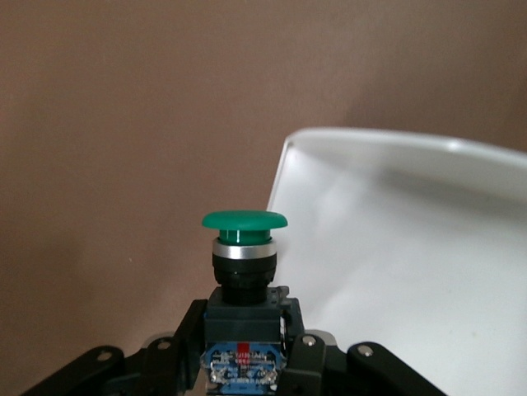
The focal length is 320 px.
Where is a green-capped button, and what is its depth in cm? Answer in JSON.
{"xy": [242, 227], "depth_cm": 12.7}
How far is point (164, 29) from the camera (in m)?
0.290
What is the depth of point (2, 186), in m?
0.296
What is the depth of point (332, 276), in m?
0.258
